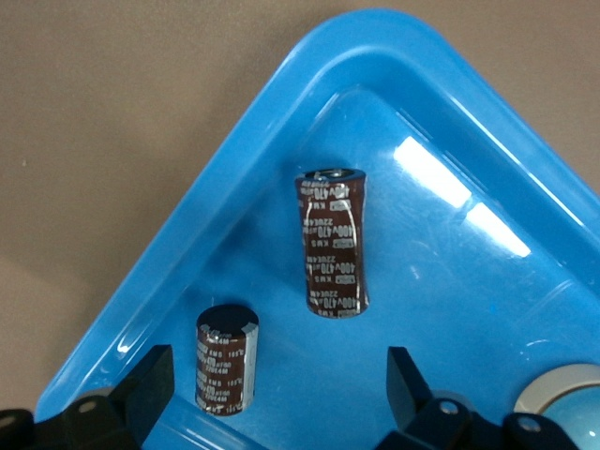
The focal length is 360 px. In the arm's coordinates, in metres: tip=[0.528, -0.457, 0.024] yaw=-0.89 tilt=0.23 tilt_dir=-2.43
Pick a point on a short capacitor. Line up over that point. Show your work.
Short capacitor: pixel (224, 357)
Going straight down, the gripper lands at: (283, 327)
Offset right in the picture ≈ -0.026 m
Offset up in the picture ≈ 0.003 m
Picture right, in the arm's axes = (cos(yaw), sin(yaw)) = (cos(-0.89), sin(-0.89)) = (0.629, -0.777)
Picture up, in the arm's axes = (-sin(yaw), cos(yaw)) = (0.777, 0.629)
Move = offset right × picture right + offset up × picture up = -0.026 × (0.629, -0.777) + 0.003 × (0.777, 0.629) = (-0.014, 0.022) m
New position = tip + move = (0.528, -0.457) + (-0.014, 0.022) = (0.514, -0.435) m
Length of the move = √((-0.014)² + 0.022²) = 0.026 m
Already lined up (within 0.02 m)? 0.026 ≥ 0.02, so no
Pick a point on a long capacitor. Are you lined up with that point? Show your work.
Long capacitor: pixel (333, 242)
Going straight down, the gripper lands at: (283, 327)
Offset right in the picture ≈ 0.024 m
Offset up in the picture ≈ 0.058 m
Picture right, in the arm's axes = (cos(yaw), sin(yaw)) = (cos(-0.89), sin(-0.89)) = (0.629, -0.777)
Picture up, in the arm's axes = (-sin(yaw), cos(yaw)) = (0.777, 0.629)
Move = offset right × picture right + offset up × picture up = 0.024 × (0.629, -0.777) + 0.058 × (0.777, 0.629) = (0.060, 0.018) m
New position = tip + move = (0.528, -0.457) + (0.060, 0.018) = (0.588, -0.439) m
Length of the move = √(0.060² + 0.018²) = 0.063 m
Lined up (within 0.02 m)? 0.063 ≥ 0.02, so no
